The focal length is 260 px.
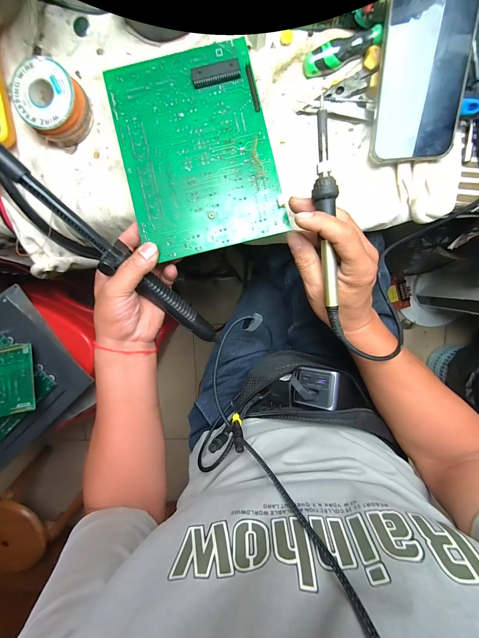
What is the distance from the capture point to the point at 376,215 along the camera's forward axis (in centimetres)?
30.6

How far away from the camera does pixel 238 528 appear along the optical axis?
8.07 inches

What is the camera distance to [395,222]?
31.8cm

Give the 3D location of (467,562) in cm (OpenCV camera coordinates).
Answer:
(15.3, 16.4, 17.1)

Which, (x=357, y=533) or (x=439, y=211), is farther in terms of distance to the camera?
(x=439, y=211)

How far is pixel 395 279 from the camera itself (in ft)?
2.775

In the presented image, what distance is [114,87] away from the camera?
278mm

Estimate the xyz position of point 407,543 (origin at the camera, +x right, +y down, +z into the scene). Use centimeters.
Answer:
(12.2, 16.3, 18.5)

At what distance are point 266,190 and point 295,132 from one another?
0.085m

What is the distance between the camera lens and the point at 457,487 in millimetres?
258

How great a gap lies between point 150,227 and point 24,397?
0.395 m

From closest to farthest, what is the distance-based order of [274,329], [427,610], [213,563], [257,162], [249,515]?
[427,610]
[213,563]
[249,515]
[257,162]
[274,329]

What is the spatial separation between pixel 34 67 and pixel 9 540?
127.4 cm

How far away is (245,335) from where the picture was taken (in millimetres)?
458

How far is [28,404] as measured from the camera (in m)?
0.439

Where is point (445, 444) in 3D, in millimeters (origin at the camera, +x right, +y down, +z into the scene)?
(228, 139, 282)

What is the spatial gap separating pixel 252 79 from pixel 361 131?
0.433ft

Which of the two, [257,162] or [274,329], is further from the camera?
[274,329]

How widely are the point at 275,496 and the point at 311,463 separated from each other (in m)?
0.055

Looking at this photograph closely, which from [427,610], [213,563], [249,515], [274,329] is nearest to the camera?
[427,610]

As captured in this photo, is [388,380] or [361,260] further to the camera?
[388,380]

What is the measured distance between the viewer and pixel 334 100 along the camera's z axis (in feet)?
0.906

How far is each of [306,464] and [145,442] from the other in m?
0.187
